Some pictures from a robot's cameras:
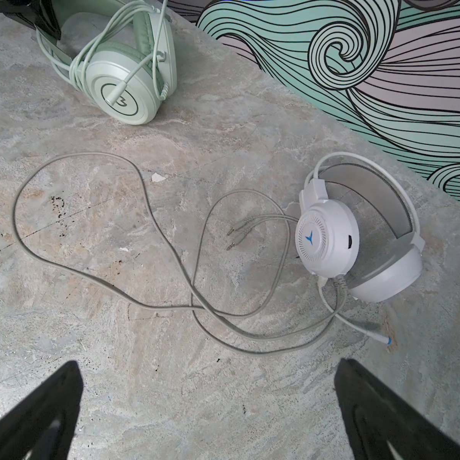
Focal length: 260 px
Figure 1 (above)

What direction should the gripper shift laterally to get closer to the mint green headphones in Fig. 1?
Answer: Left.
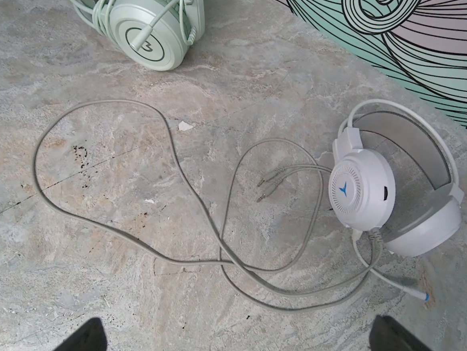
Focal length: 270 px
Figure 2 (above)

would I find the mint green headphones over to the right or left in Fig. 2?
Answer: Left.
